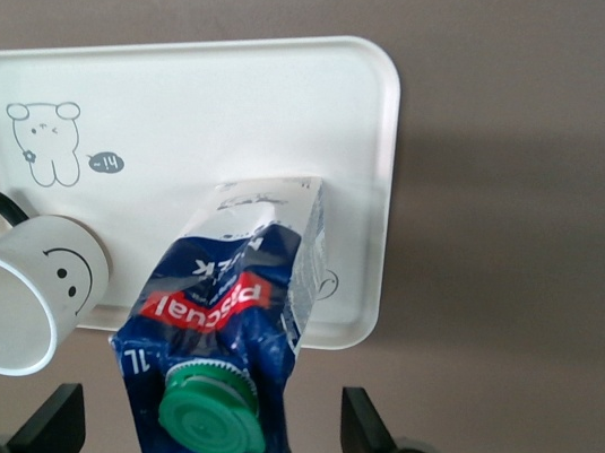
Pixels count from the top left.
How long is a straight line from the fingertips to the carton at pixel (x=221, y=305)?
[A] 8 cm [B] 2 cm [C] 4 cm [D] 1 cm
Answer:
C
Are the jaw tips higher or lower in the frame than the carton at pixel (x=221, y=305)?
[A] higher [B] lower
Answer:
B
